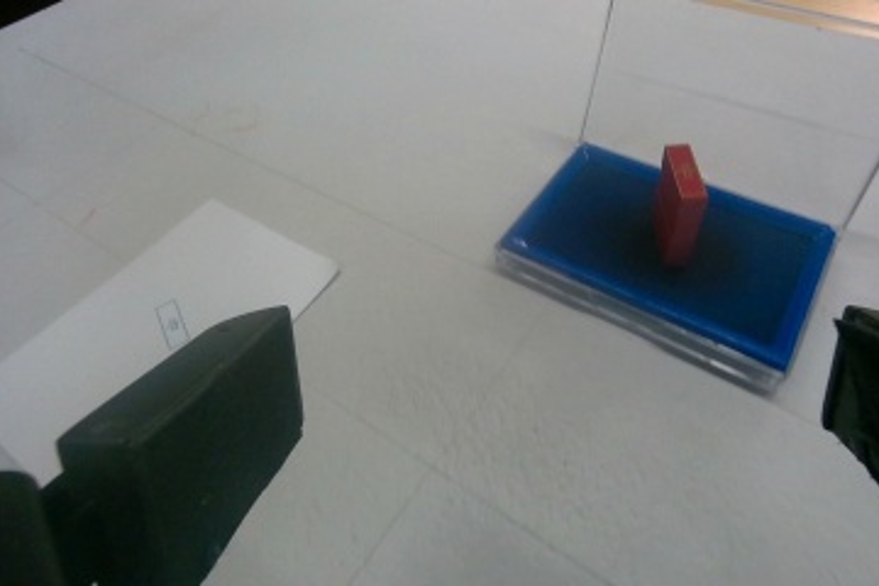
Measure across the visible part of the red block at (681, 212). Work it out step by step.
Actual size ≈ 5.1 cm
Edges: (681, 145), (681, 264)
Size in pixels = 264 - 145 = 119 px
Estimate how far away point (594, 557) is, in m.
0.18
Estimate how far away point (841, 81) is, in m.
0.24
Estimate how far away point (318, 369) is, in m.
0.24
